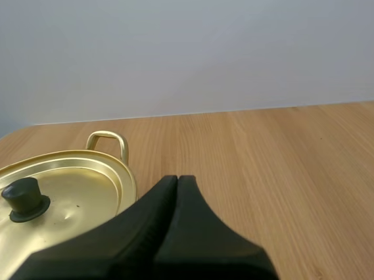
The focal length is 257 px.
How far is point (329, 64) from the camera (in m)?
0.480
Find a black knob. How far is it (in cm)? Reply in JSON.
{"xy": [25, 197], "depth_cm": 19.3}
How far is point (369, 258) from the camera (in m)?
0.231
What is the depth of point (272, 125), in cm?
45.0
